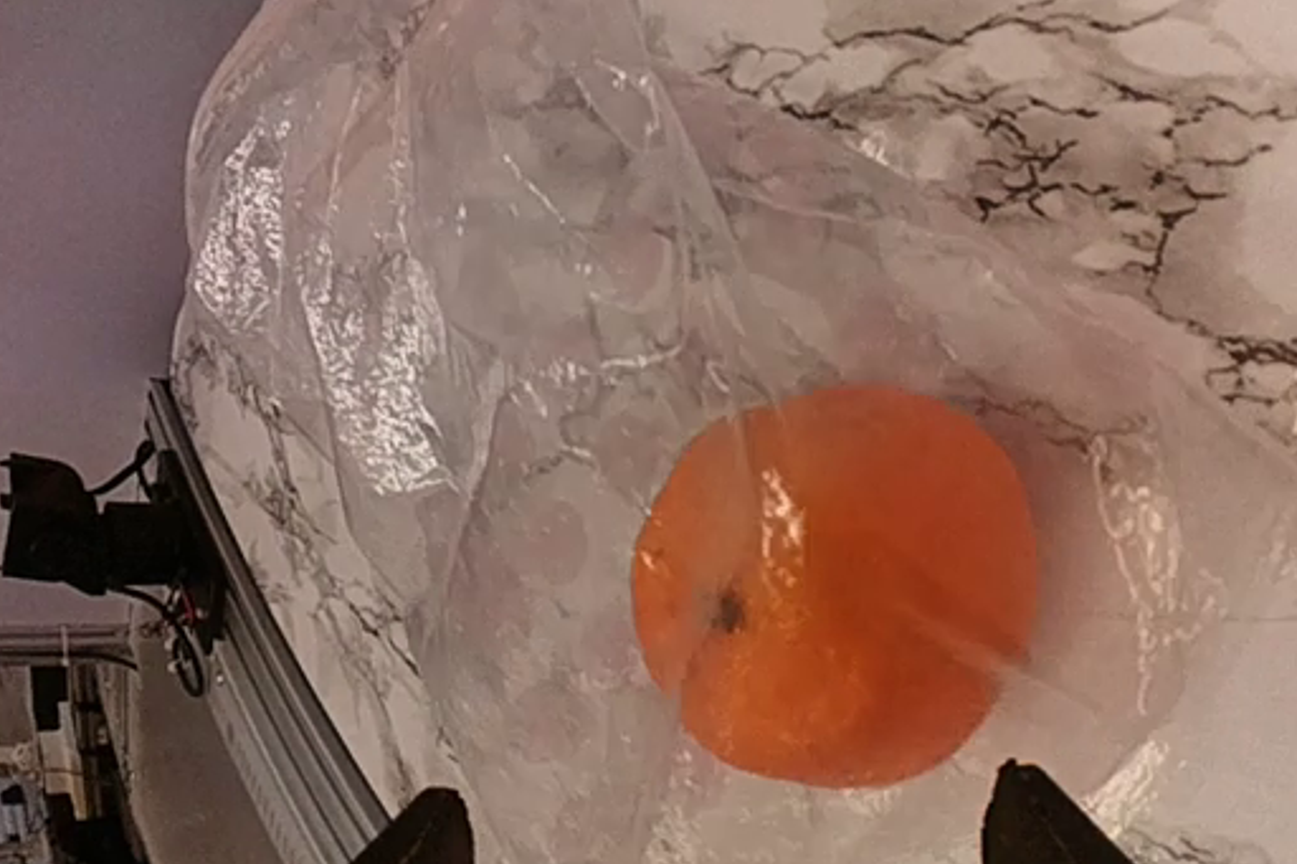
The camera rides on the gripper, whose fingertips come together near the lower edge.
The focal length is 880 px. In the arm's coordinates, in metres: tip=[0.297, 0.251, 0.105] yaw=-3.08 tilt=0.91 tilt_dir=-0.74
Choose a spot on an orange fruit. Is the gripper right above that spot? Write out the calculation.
Orange fruit: pixel (837, 561)
Where the gripper would land: (952, 728)
Offset right in the picture ≈ -0.009 m
Offset up in the picture ≈ 0.031 m
Picture right, in the arm's axes = (cos(yaw), sin(yaw)) = (cos(-3.08), sin(-3.08)) = (-0.998, -0.062)
Picture up, in the arm's axes = (-sin(yaw), cos(yaw)) = (0.062, -0.998)
Move = offset right * picture right + offset up * picture up = -0.009 * (-0.998, -0.062) + 0.031 * (0.062, -0.998) = (0.011, -0.030) m
Target = tip + move = (0.297, 0.251) + (0.011, -0.030) = (0.308, 0.221) m
Length of the move = sqrt(0.011^2 + (-0.030)^2) = 0.032 m
Lined up (within 0.02 m)? 0.032 >= 0.02, so no
